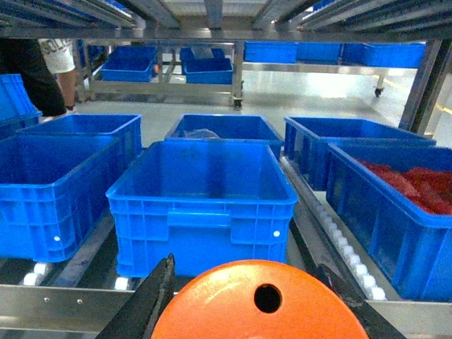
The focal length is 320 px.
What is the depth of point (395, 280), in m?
0.57
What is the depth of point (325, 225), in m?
0.83
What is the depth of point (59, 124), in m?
1.25
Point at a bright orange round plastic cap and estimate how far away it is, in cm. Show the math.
Pixel: (251, 320)
Opposite edges: (159, 320), (356, 320)
Span in the image = 356 - 159 = 197 px
Actual span ≈ 4.0 cm
Distance = focal length × actual span / span in the image = 320 × 4.0 / 197 = 6.5 cm
